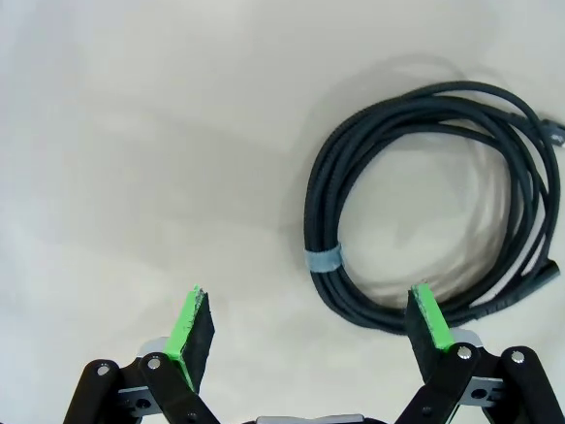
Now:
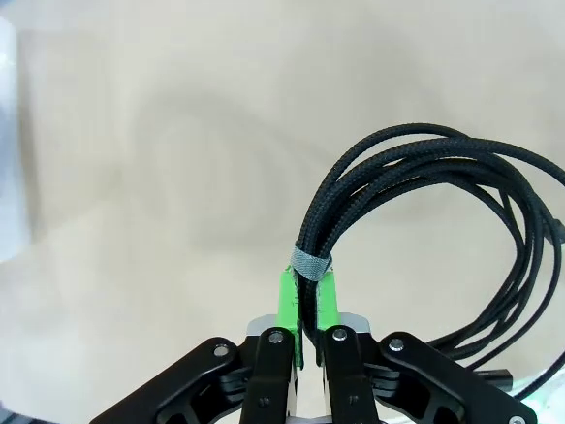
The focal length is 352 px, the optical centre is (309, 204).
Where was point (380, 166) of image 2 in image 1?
moved
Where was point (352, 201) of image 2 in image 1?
moved
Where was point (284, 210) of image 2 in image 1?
[256, 190]
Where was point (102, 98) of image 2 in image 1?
out of view
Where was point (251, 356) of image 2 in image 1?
on the gripper
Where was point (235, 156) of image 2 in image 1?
[177, 72]
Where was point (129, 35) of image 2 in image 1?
out of view
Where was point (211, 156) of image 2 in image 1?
[134, 67]
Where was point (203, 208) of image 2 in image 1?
[108, 163]
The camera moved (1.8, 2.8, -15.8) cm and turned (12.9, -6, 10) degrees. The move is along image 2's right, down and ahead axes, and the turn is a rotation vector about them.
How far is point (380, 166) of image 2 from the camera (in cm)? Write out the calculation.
In image 1: it moved, so can't triangulate
Depth by eye ≈ 13.9 cm
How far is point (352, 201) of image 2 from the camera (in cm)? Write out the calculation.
In image 1: it moved, so can't triangulate
Depth by eye ≈ 14.3 cm
